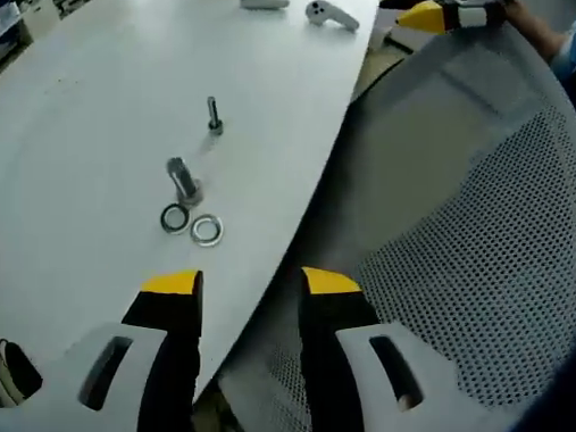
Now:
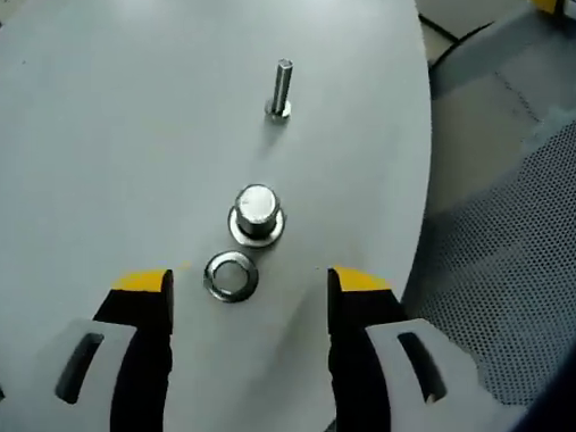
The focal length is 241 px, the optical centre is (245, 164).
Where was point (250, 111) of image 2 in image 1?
[202, 126]
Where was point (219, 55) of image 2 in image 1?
[193, 90]
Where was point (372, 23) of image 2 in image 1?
[314, 65]
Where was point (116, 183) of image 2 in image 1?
[119, 161]
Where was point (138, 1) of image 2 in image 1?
[149, 44]
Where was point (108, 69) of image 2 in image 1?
[123, 93]
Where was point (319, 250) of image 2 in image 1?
[226, 209]
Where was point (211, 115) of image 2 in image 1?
[180, 127]
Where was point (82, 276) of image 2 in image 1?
[86, 213]
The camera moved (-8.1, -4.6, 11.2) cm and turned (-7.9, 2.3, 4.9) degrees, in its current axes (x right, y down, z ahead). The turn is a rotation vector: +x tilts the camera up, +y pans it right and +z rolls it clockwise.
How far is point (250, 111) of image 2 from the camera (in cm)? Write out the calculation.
In image 1: (202, 126)
Lens distortion: small
Corrected for the turn = (202, 126) rotated by (7.9, -2.3, -4.9) degrees = (186, 95)
Parallax in x = 186 - 250 = -64 px
Pixels from centre = 186 - 245 = -59 px
Depth = (focal length · move right - pixels from centre · move ahead) / parallax = (241 · (-8.1) - (-59) · 11.2) / (-64) = (-1952.1 - (-660.8)) / (-64) = -1291.3 / (-64) = 20.2 cm
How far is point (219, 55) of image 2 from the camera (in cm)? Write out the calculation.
In image 1: (193, 90)
Lens distortion: too large to triangulate
Estimated depth ≈ 22.4 cm
